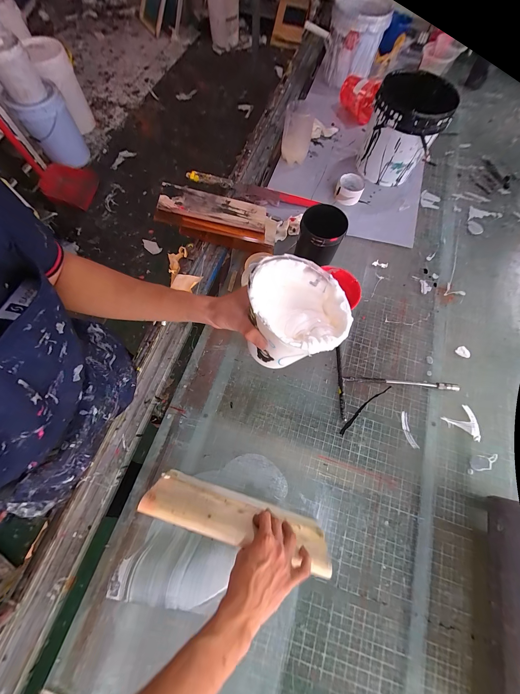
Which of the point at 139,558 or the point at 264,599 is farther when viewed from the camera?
the point at 139,558

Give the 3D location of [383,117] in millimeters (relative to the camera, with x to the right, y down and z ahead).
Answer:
(293, -546, 582)

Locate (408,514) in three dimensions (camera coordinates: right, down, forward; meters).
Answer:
(0.302, 0.340, 0.499)

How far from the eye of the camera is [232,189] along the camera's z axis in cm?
74.0

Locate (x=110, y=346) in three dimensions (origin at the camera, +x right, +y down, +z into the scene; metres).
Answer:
(-0.295, 0.000, 0.483)

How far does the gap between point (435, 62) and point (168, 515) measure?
127.5 centimetres

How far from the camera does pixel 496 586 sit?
0.421 metres

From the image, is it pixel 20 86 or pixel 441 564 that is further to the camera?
pixel 20 86

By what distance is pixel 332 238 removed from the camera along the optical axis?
1.722 feet

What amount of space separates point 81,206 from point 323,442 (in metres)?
2.177

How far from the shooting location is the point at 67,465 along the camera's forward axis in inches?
13.60

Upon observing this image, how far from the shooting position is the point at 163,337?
0.604 meters

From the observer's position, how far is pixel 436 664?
42.7 cm

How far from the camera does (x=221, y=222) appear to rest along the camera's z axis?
653mm

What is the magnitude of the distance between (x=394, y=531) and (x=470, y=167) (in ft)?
3.448

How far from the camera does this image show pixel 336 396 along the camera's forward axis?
56.7cm

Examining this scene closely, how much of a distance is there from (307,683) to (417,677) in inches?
7.53

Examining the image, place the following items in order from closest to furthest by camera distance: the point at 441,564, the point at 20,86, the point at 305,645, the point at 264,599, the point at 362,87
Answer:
the point at 264,599 < the point at 305,645 < the point at 441,564 < the point at 362,87 < the point at 20,86

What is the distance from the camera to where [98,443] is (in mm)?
401

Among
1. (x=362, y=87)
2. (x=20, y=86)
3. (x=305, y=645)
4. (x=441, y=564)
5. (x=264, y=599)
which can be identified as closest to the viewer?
(x=264, y=599)

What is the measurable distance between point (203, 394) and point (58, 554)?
38.6 cm

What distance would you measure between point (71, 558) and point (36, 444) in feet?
1.129

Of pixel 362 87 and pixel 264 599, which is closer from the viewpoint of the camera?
pixel 264 599
